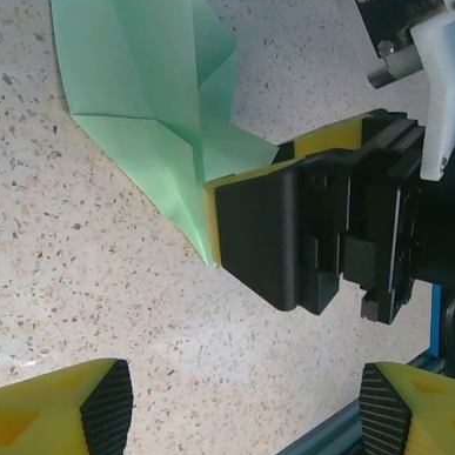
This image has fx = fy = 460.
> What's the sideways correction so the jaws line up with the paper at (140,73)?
Left: 6.0 cm
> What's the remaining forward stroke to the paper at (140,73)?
19.1 cm
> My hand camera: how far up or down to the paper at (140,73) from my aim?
Up: 2.7 cm
